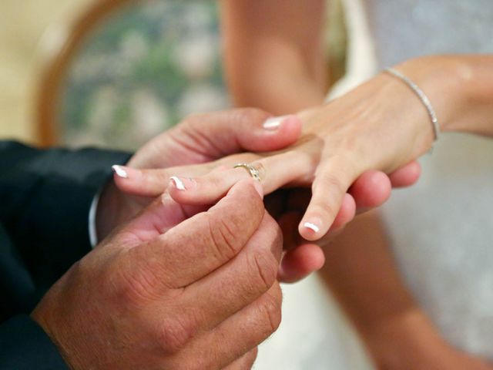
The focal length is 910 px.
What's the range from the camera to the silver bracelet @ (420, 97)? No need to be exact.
~23 inches
